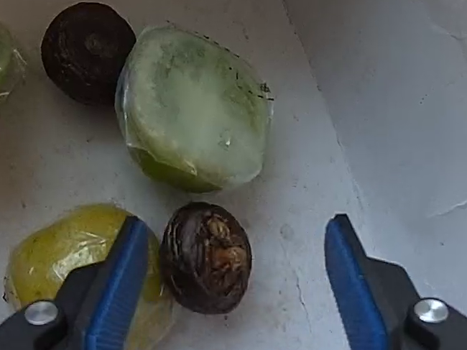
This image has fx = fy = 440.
What's the straight distance from the yellow-green fruit at (82, 237) over to the dark purple wrinkled fruit at (205, 254) (millimeters)?
=> Looks like 42 millimetres.
Tell me if the dark purple wrinkled fruit at (205, 254) would slide into a 20 millimetres opening without touching the sides. True or false?
=> false
depth of the dark round fruit at (86, 46)
(Unit: millimeters)
=> Close to 155 millimetres.
